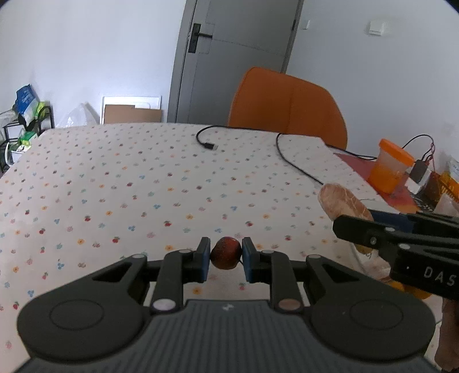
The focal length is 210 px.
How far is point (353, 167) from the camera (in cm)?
49.6
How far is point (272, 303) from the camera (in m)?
0.06
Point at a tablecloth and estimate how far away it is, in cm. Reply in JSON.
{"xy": [115, 186], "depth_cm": 24.4}
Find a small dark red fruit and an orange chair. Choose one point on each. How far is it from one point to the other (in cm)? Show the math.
Small dark red fruit: at (226, 252), depth ≈ 13.3 cm
Orange chair: at (287, 106), depth ≈ 71.4 cm
Difference across the image ≈ 41.0 cm
Depth difference = 71.4 - 13.3 = 58.1 cm
Distance = sqrt(difference across the image^2 + depth difference^2) = sqrt(41.0^2 + 58.1^2) = 71.1 cm
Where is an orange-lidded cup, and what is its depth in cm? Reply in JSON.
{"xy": [390, 166], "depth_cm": 39.0}
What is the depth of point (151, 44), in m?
1.20
